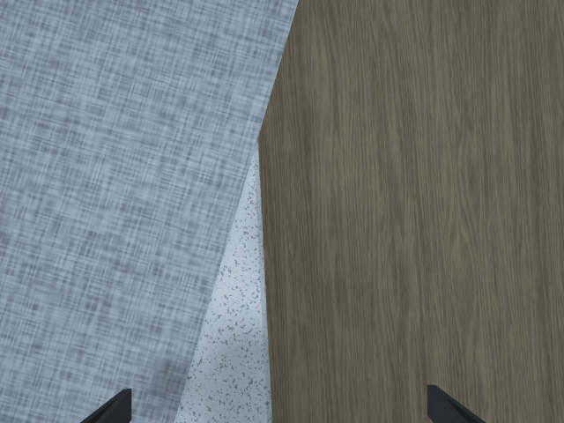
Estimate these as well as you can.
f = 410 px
Question: distance from camera to pixel x=365, y=232 in inches? Digits only.
Answer: 38

Question: farther from camera: pixel x=15, y=294 or pixel x=480, y=8?
Answer: pixel x=480, y=8

Question: how far apart pixel x=480, y=8 and pixel x=552, y=242
Give it in inches. Digits only.
Answer: 23

Question: At what distance from the camera does pixel x=188, y=380 appear in inches? Digits only.
Answer: 7

Question: Let me know the depth of pixel x=19, y=120. Give it in inches. Digits only.
Answer: 7

Question: how far between pixel x=19, y=120 and pixel x=21, y=61
Give it in inches. Digits only.
Answer: 1

